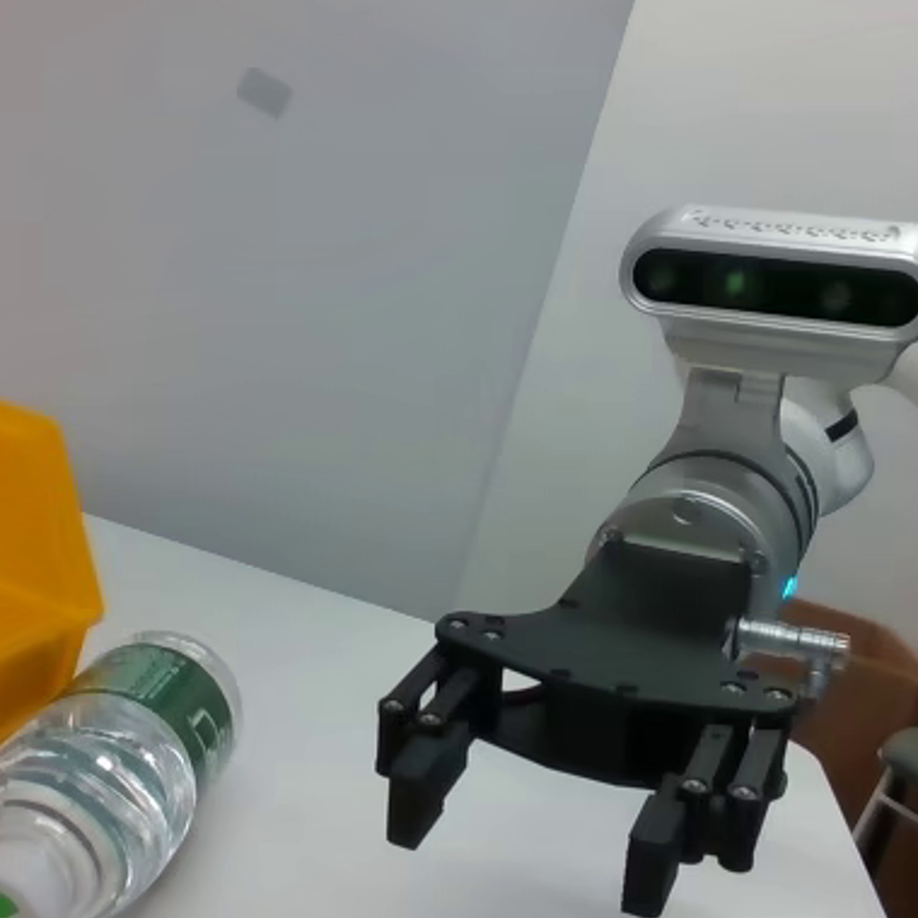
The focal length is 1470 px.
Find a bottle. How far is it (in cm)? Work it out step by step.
Pixel: (80, 808)
Opposite edges: (9, 742), (150, 884)
Span in pixels = √((150 - 9)² + (884 - 742)²) = 200 px
Physical span ≈ 5.7 cm
Depth = focal length · physical span / span in pixels = 1470 · 5.7 / 200 = 41.9 cm
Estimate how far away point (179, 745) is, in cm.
44.4
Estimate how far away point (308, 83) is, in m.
0.878
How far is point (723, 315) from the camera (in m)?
0.390
